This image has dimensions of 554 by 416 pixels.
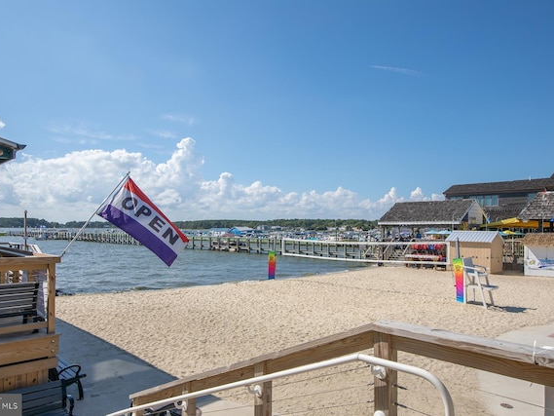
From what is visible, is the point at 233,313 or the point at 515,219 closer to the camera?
the point at 233,313

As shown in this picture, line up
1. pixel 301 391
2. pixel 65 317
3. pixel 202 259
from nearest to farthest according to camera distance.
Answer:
pixel 301 391
pixel 65 317
pixel 202 259

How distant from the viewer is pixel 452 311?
11.6 metres

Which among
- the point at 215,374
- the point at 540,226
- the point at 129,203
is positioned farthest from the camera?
the point at 540,226

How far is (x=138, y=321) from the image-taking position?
10.7m

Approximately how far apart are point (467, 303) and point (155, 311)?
30.4 feet

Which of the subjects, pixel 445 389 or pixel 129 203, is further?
pixel 129 203

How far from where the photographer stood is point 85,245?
7230 centimetres

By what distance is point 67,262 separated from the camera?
39.1 m

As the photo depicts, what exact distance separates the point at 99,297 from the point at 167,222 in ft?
28.1

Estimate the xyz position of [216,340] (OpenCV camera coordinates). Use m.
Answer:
(-1.30, 2.86, 8.97)

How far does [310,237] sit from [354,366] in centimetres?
6257

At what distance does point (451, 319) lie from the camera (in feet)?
34.7

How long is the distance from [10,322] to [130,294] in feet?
32.8

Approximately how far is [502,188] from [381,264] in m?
21.2

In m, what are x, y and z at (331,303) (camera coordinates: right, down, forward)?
(1.75, 3.07, 13.47)

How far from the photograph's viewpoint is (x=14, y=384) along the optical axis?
4835 millimetres

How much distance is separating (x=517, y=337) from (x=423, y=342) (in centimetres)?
848

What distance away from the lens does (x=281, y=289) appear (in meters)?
16.8

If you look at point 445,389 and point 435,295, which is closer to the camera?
point 445,389

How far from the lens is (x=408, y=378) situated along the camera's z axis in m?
4.39

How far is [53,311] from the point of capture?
5.14 m

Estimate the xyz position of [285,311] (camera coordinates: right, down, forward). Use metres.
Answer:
(0.25, 3.01, 12.17)
